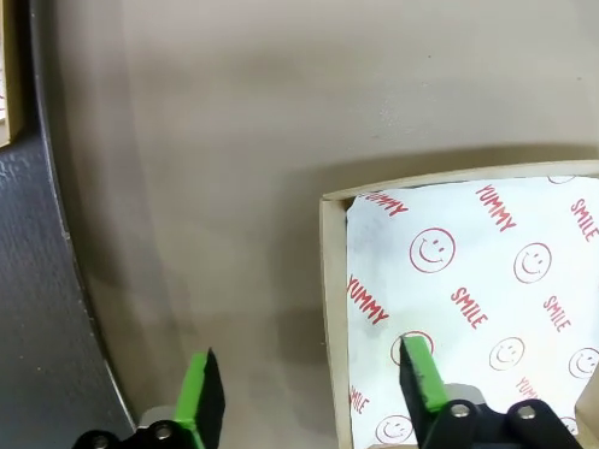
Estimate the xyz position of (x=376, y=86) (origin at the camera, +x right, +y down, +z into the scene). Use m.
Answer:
(0.027, -0.048, 0.146)

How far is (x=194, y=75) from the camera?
144mm

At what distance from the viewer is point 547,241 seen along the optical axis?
0.507 feet

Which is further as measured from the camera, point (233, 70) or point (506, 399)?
point (506, 399)

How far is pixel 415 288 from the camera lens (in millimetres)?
165

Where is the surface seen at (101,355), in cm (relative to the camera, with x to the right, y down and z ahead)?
(-8.5, 5.6, 16.9)

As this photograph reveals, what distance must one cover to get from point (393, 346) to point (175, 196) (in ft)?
0.345

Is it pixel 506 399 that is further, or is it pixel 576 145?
pixel 506 399

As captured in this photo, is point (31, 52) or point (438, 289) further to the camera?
point (438, 289)

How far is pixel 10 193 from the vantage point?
0.149 m

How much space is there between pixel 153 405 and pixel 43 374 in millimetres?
56

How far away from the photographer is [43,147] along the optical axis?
0.142 m

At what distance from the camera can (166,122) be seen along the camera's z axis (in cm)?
14.8

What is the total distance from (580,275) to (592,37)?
0.329 ft

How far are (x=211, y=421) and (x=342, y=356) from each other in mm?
65

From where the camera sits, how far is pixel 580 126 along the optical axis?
149mm

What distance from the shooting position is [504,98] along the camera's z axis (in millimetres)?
146

